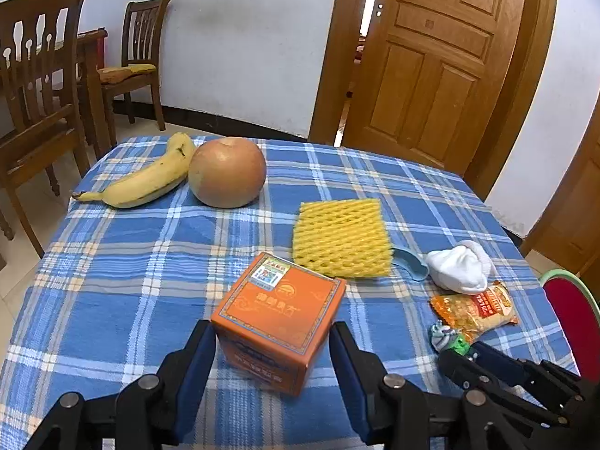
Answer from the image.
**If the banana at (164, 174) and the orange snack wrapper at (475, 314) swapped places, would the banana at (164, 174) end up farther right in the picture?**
yes

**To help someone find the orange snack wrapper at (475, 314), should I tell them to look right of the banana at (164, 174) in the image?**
yes

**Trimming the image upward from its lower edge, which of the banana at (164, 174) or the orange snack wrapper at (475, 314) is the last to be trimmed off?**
the banana

